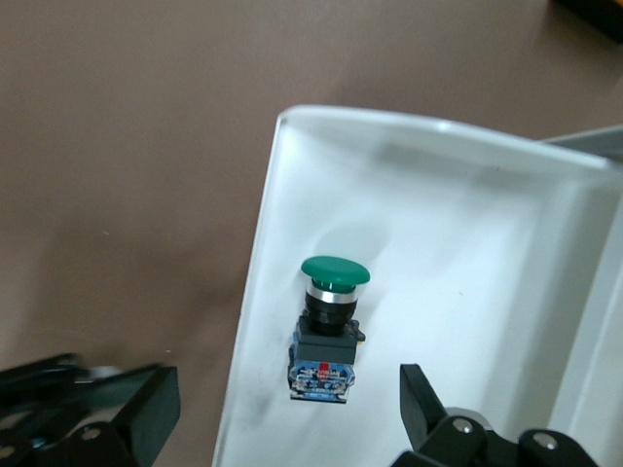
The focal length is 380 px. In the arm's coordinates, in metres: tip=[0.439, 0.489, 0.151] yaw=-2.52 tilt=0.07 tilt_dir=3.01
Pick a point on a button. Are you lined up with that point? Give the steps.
Button: pixel (329, 325)
Where the gripper would land: (289, 309)
Error right in the picture ≈ 0.023 m
Error up in the picture ≈ 0.000 m
Picture right, in the arm's axes = (cos(yaw), sin(yaw)) = (cos(-2.52), sin(-2.52)) = (-0.813, -0.582)
Picture up, in the arm's axes = (-sin(yaw), cos(yaw)) = (0.582, -0.813)
Move = error right × picture right + error up × picture up = 0.023 × (-0.813, -0.582) + 0.000 × (0.582, -0.813) = (-0.019, -0.013) m
Target = tip + move = (0.439, 0.489) + (-0.019, -0.013) = (0.420, 0.476) m
Length of the move = √((-0.019)² + (-0.013)²) = 0.023 m
Lined up (within 0.02 m)? 0.023 ≥ 0.02, so no
